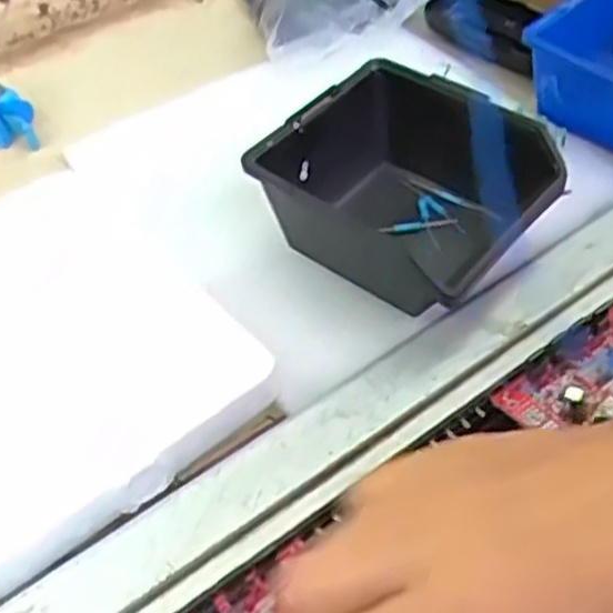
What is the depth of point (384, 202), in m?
0.429
